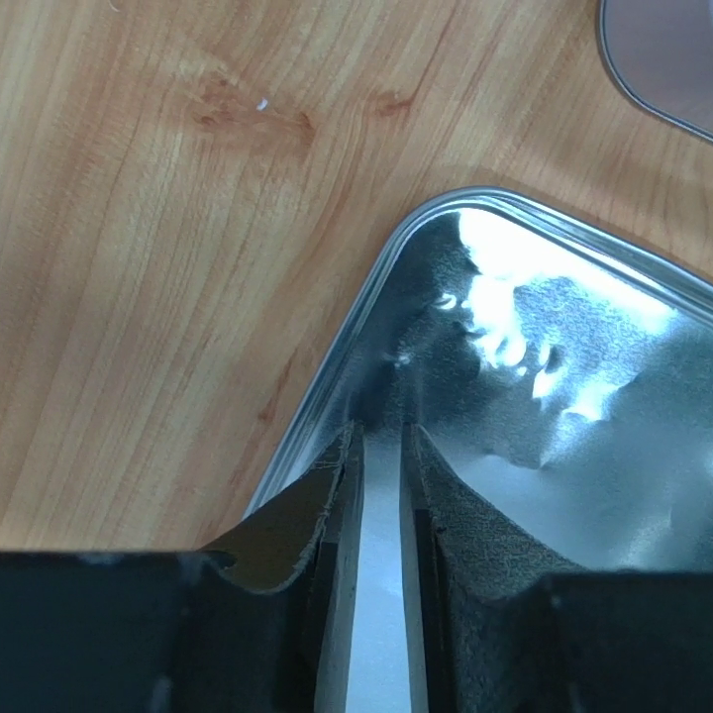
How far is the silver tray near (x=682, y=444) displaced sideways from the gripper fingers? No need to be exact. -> From here, 7 cm right.
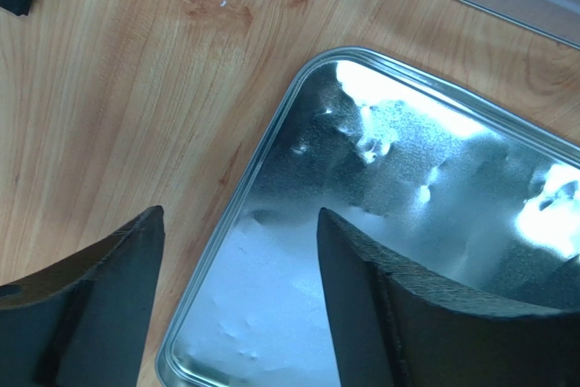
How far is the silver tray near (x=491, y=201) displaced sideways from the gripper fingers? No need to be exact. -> From here, 10 cm right.
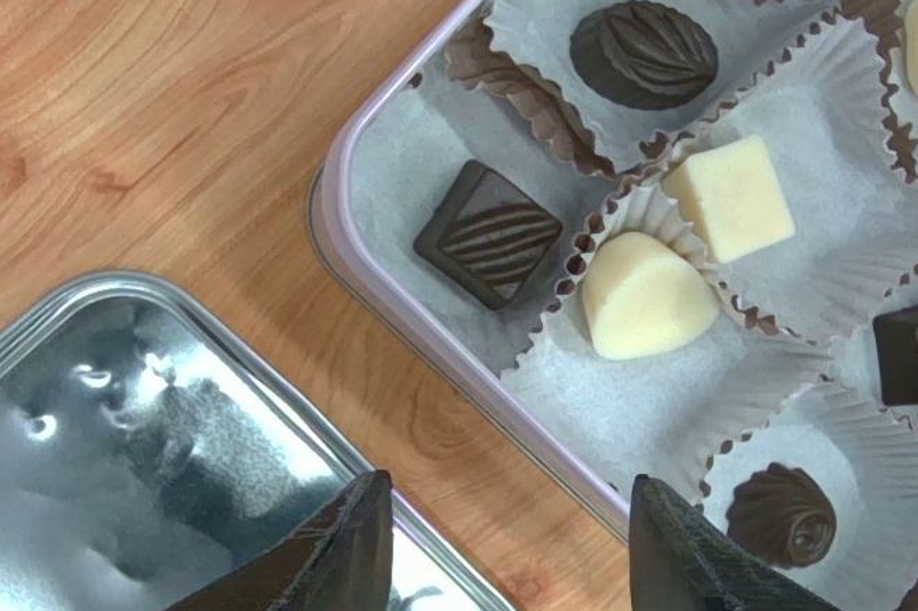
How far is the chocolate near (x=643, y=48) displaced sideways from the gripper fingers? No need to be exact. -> From here, 3 cm right.
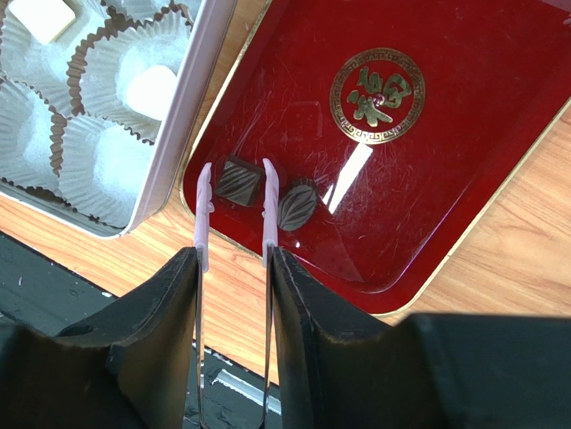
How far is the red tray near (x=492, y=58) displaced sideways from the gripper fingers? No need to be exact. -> From here, 15 cm right.
